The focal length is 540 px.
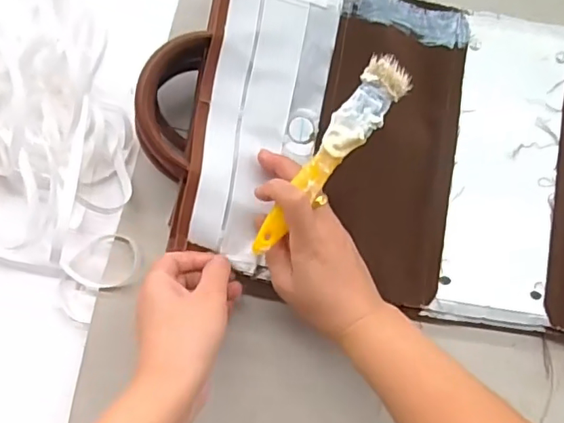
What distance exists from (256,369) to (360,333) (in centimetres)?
11.2

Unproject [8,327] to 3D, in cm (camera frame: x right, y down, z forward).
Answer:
(-22.8, 9.7, 46.7)

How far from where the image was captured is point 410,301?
16.82 inches

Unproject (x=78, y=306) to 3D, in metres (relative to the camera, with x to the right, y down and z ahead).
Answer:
(-0.166, 0.077, 0.454)

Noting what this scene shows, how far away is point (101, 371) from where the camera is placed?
441mm

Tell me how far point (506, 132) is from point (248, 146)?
214 millimetres

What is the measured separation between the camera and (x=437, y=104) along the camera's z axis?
44.7 cm

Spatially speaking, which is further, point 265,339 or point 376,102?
point 265,339

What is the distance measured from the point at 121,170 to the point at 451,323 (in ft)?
0.983

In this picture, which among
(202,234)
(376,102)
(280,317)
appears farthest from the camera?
(280,317)

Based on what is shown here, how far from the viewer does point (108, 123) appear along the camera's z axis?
460mm

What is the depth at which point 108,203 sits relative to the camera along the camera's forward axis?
45.7cm

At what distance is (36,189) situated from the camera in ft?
1.410

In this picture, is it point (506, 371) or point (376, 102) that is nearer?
point (376, 102)

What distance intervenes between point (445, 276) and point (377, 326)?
9.4cm

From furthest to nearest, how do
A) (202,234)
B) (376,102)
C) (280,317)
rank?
1. (280,317)
2. (202,234)
3. (376,102)

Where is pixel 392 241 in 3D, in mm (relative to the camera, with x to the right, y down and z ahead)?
(88, 24, 430)

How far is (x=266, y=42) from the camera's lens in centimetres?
40.9

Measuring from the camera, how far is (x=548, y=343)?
0.439m

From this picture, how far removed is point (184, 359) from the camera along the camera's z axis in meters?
0.318

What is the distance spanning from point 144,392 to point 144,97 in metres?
0.194

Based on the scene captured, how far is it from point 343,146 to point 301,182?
37mm

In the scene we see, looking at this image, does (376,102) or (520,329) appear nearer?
(376,102)
